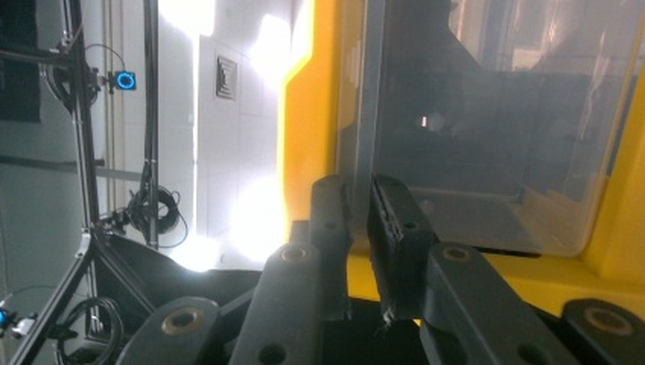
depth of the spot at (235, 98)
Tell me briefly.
Estimated at 3.35 metres.
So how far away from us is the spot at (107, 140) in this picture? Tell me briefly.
Maybe 2.03 metres.
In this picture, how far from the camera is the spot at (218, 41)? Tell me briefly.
I'd say 3.07 metres.
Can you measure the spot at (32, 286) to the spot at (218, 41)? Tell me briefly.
It's about 2.40 metres.
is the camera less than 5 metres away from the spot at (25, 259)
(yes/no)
yes
